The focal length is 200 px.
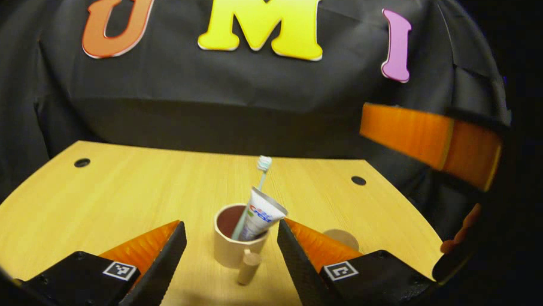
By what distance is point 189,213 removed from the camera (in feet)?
1.000

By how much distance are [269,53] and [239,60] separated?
0.079 m

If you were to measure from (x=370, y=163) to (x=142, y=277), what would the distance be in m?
0.721

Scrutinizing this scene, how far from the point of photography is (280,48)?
1.372 feet

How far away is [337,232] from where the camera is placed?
321 mm

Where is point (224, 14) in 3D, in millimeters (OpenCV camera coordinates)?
(-98, -398, 356)

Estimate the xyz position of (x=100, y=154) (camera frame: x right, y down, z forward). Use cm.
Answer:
(-47.9, 1.2, 38.2)

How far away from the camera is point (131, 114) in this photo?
0.407 meters

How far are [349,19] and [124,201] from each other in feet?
2.557

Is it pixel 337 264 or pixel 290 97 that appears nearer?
pixel 337 264

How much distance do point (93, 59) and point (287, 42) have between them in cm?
56.3

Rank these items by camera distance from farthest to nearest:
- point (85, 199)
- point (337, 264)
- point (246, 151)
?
1. point (246, 151)
2. point (85, 199)
3. point (337, 264)

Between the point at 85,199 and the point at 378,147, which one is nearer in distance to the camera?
the point at 85,199

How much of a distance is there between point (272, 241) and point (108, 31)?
728mm

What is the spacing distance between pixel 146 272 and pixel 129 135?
0.523 metres

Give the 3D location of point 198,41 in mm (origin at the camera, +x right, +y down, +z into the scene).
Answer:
(-168, -314, 374)

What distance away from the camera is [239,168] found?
0.478 metres

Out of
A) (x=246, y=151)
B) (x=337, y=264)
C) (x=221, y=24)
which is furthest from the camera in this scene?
(x=246, y=151)

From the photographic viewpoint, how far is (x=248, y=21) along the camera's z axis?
37.5 centimetres

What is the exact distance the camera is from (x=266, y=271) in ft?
0.751

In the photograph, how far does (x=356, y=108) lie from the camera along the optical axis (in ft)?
1.728

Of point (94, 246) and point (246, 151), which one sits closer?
point (94, 246)

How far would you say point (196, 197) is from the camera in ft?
1.146
